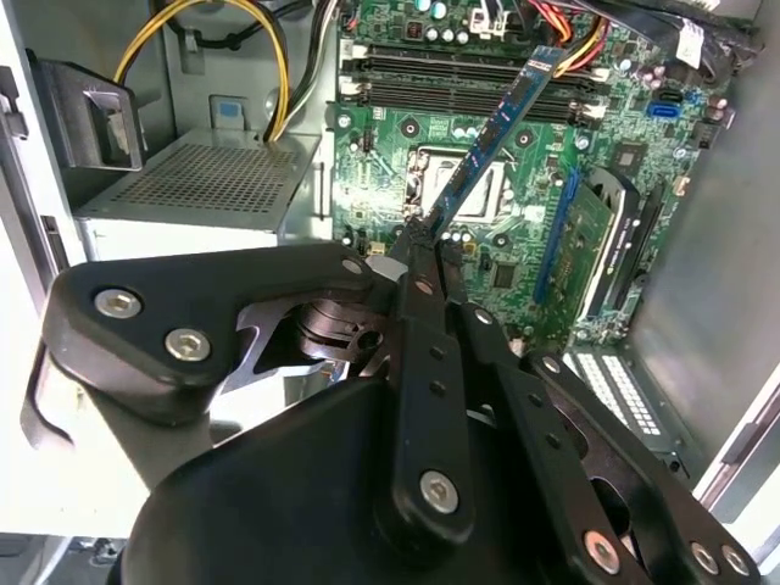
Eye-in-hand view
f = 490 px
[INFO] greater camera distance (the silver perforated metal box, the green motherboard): green motherboard
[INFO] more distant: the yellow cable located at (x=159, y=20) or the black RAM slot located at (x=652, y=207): black RAM slot
